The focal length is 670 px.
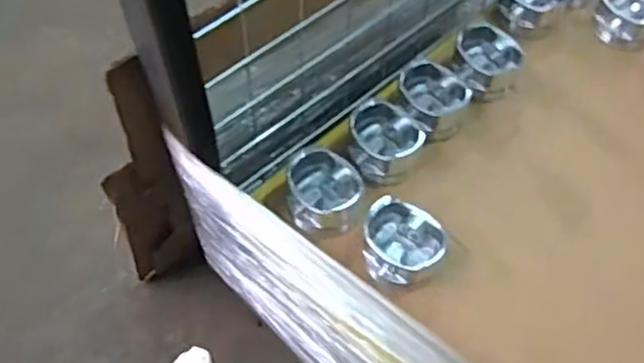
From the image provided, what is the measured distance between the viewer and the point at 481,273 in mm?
648

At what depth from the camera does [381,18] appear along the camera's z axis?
0.69m

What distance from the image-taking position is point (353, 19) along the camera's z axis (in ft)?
2.12

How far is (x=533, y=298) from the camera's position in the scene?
635 mm

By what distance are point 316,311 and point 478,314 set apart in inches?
6.15

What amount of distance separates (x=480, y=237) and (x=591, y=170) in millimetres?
154

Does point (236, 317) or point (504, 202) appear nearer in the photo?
point (504, 202)

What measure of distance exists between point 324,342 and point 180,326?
1.072 feet

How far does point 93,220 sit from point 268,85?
0.43m

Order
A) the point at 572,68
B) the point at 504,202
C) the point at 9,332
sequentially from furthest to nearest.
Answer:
1. the point at 9,332
2. the point at 572,68
3. the point at 504,202

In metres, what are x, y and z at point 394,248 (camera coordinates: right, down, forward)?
(0.066, 0.061, 0.611)

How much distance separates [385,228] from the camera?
64.0 centimetres

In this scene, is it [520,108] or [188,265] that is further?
[188,265]

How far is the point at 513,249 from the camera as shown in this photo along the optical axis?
0.66 metres

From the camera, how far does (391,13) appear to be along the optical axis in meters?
0.69

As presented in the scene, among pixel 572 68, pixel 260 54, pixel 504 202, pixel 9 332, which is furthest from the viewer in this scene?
pixel 9 332

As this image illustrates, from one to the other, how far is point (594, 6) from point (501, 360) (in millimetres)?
461

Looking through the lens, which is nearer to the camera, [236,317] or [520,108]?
[520,108]

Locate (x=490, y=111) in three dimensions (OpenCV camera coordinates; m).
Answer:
(0.186, -0.077, 0.744)

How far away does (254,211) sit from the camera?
55.4cm

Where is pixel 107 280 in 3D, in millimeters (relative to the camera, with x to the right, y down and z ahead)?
(-288, 132, 902)

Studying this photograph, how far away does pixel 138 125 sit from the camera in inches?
21.39

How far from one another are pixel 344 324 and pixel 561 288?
22.0 cm
